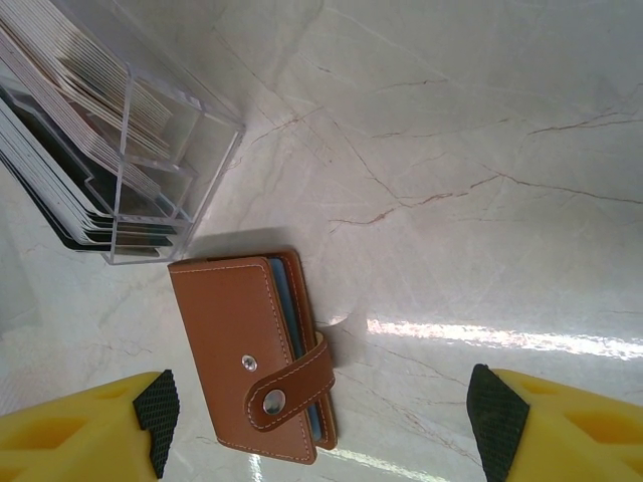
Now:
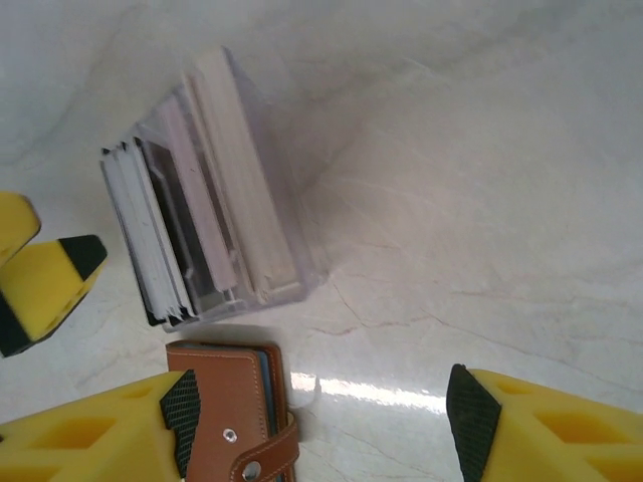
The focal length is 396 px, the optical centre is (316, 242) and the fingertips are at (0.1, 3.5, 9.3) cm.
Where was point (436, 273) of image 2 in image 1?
[505, 107]
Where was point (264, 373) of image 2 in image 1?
[280, 283]
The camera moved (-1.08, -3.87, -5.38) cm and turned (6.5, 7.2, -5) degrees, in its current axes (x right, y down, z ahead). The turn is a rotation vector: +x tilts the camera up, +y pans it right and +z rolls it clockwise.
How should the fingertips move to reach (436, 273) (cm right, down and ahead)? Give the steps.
In image 1: (505, 107)
Lens distortion: small
Corrected for the turn = (505, 107) rotated by (-6.5, -7.2, 5) degrees = (451, 174)
Shift in y = 174 - 273 = -99 px
Pixels from centre = 174 - 242 = -68 px
Depth = (focal length × move down - pixels from centre × move ahead) / shift = (396 × (-3.87) - (-68) × (-5.38)) / (-99) = (-1532.52 - 365.84) / (-99) = -1898.36 / (-99) = 19.2 cm
Right of the camera = (x - centre x) × depth / focal length = (436 - 316) × 19.2 / 396 = 5.8 cm
Down from the camera = (y - centre y) × depth / focal length = (273 - 242) × 19.2 / 396 = 1.5 cm
From the fingertips = (right, down, depth) - fingertips = (5.8, 1.5, 19.2) - (0.1, 3.5, 9.3) = (5.7, -2.0, 9.9) cm
If I closed now, would that point be between the fingertips? no
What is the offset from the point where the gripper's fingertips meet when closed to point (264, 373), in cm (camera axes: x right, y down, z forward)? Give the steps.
In image 1: (280, 283)
Lens distortion: small
Corrected for the turn = (280, 283) rotated by (-6.5, -7.2, 5) degrees = (222, 325)
Shift in y = 325 - 373 = -48 px
Pixels from centre = 325 - 242 = 83 px
Depth = (focal length × move down - pixels from centre × move ahead) / shift = (396 × (-3.87) - 83 × (-5.38)) / (-48) = (-1532.52 - (-446.54)) / (-48) = -1085.98 / (-48) = 22.6 cm
Right of the camera = (x - centre x) × depth / focal length = (264 - 316) × 22.6 / 396 = -3.0 cm
Down from the camera = (y - centre y) × depth / focal length = (373 - 242) × 22.6 / 396 = 7.5 cm
From the fingertips = (right, down, depth) - fingertips = (-3.0, 7.5, 22.6) - (0.1, 3.5, 9.3) = (-3.1, 4.0, 13.3) cm
If I closed now, would that point be between the fingertips? no
